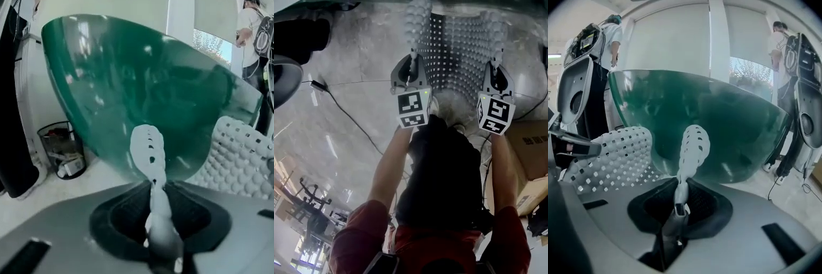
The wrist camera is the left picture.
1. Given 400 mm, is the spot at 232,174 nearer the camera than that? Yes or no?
Yes
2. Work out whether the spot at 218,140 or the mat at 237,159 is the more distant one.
The spot at 218,140
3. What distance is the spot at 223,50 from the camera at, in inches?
31.5 in
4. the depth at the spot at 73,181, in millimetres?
555 mm
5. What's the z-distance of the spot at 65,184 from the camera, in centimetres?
53.0 cm
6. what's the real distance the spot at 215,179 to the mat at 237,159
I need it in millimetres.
78 mm
